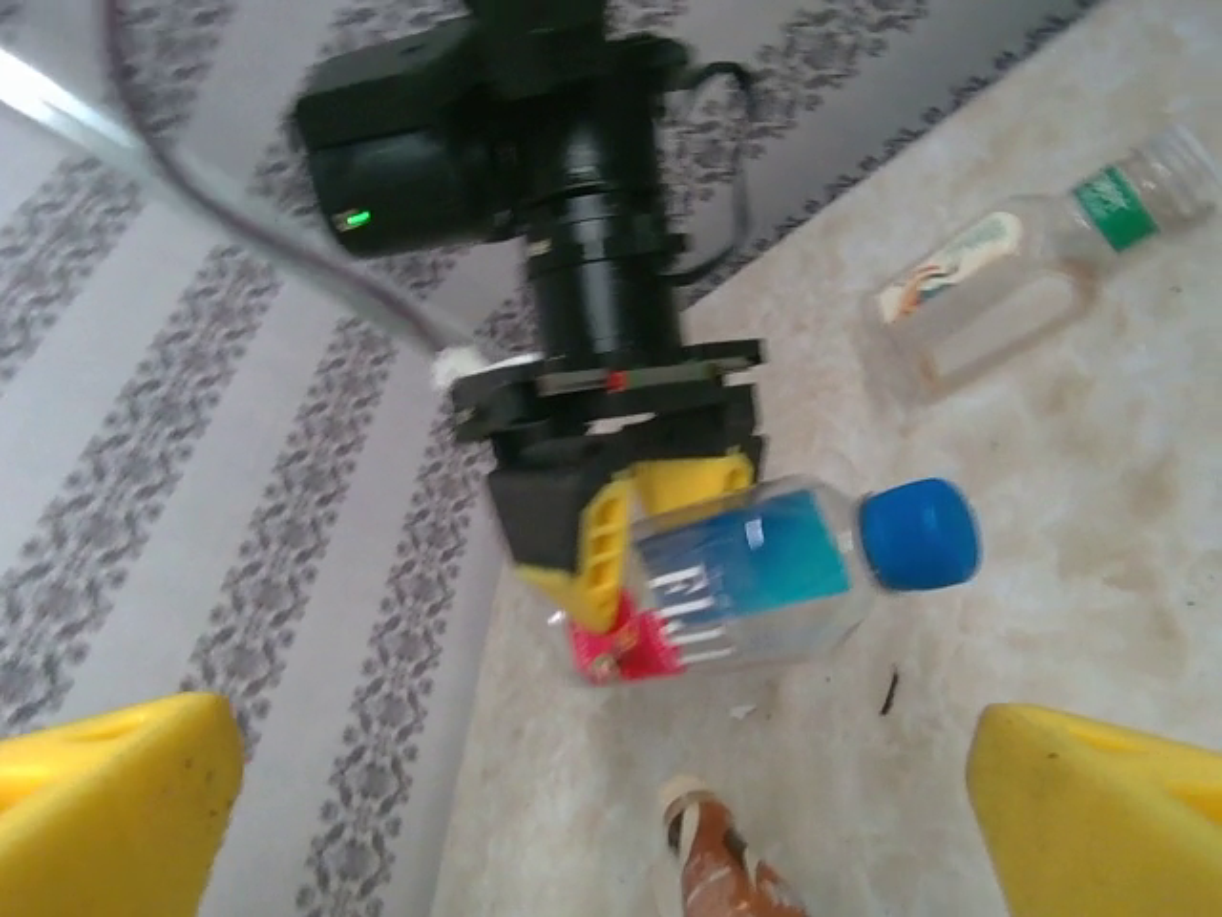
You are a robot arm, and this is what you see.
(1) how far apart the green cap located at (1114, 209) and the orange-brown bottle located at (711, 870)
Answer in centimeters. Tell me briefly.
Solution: Approximately 35.8 cm.
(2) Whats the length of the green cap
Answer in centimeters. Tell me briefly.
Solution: Roughly 3.7 cm at its longest.
